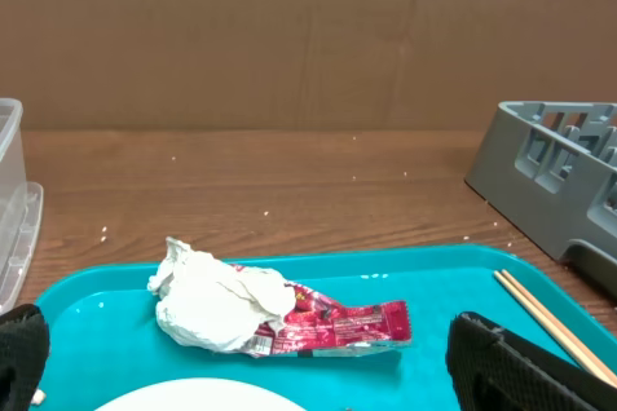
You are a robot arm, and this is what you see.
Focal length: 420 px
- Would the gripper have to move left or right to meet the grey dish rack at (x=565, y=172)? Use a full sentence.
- The grey dish rack lies to the gripper's right.
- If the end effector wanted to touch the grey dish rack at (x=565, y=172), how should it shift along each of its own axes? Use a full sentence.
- Move 31.0 cm right, 10.1 cm down and 30.0 cm forward.
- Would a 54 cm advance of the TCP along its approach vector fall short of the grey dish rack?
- Nope
